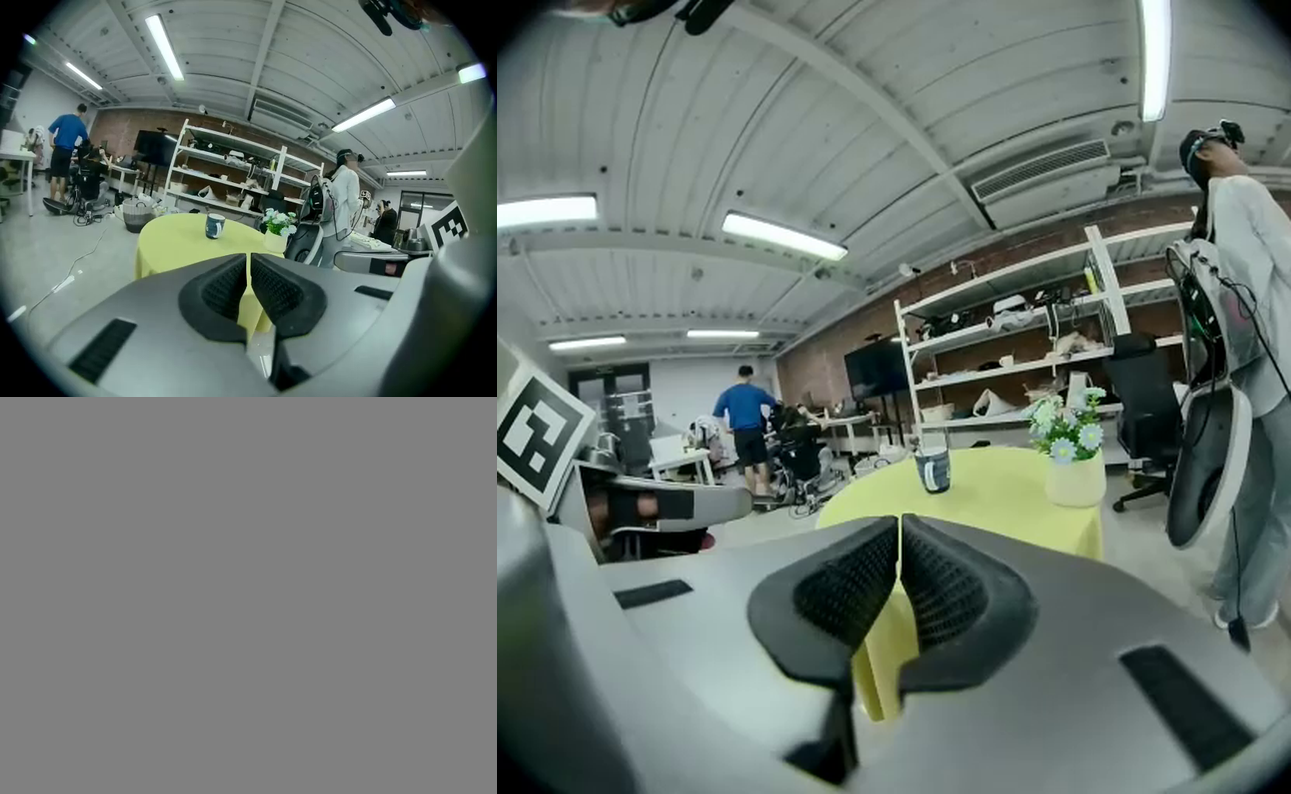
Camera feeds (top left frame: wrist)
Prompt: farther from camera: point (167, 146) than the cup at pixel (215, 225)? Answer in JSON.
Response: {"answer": true}

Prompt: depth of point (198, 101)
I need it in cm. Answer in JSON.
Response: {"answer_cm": 272.0}

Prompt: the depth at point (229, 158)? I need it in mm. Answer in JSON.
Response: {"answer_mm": 2198}

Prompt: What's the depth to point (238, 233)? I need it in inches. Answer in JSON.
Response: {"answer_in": 26.3}

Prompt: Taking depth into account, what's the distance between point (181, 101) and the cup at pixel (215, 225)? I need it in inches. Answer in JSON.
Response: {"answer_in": 168.5}

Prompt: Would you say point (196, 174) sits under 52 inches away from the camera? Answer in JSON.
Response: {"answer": false}

